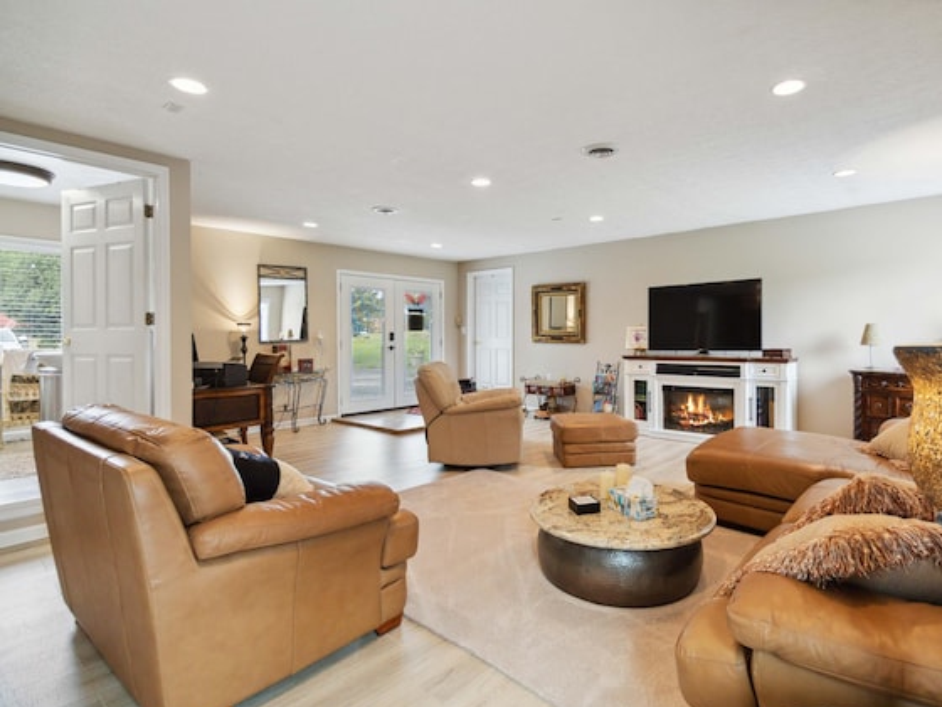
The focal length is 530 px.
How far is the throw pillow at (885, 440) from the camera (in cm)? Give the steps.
Edge pixels: (906, 417), (906, 468)
Real span ≈ 28.4 cm
Apparent span = 468 − 417 = 51 px
Distance from the camera = focal length × real span / apparent span = 530 × 28.4 / 51 = 295.1 cm
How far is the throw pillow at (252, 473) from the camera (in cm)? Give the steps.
Edge pixels: (238, 444), (260, 502)
Real span ≈ 20.9 cm
Apparent span = √((260 − 238)² + (502 − 444)²) = 62 px
Distance from the camera = focal length × real span / apparent span = 530 × 20.9 / 62 = 178.7 cm
